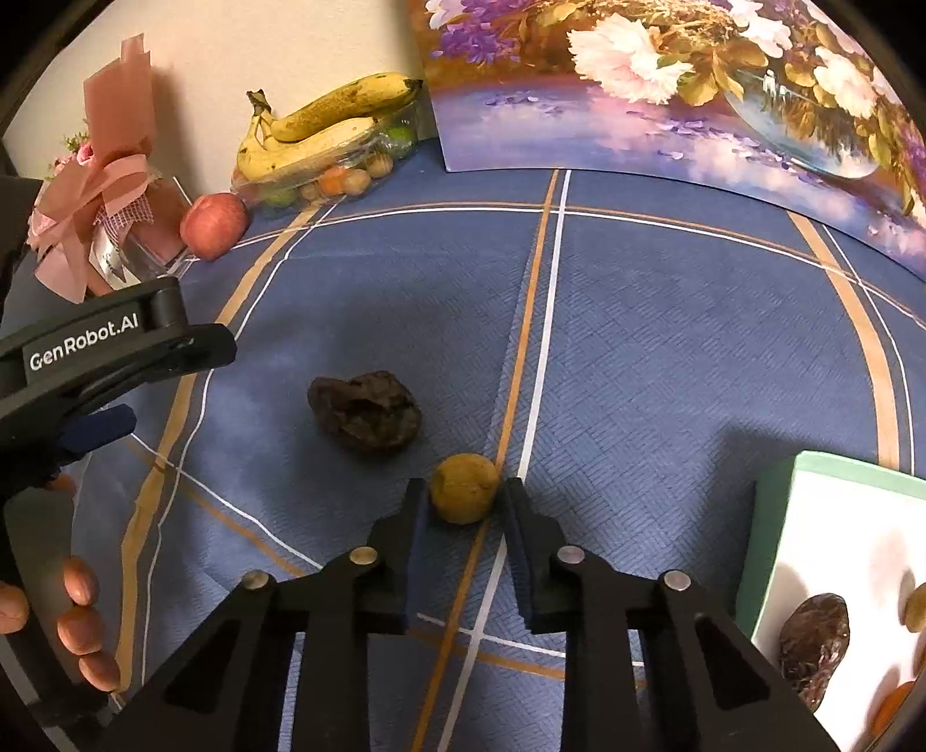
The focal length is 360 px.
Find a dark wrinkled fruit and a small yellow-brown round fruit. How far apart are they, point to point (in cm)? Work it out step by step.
Dark wrinkled fruit: at (364, 411), depth ≈ 12.3 cm
Small yellow-brown round fruit: at (464, 487), depth ≈ 11.4 cm
Gap across the image ≈ 4.3 cm
Depth gap = 12.3 − 11.4 = 0.9 cm
Total distance = √(gap across the image² + depth gap²) = √(4.3² + 0.9²) = 4.4 cm
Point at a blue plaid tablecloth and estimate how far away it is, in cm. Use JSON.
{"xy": [665, 359], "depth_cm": 13.2}
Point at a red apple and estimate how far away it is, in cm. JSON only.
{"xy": [212, 226], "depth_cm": 26.8}
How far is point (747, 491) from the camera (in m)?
0.099
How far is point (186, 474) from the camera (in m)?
0.166
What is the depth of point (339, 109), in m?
0.219
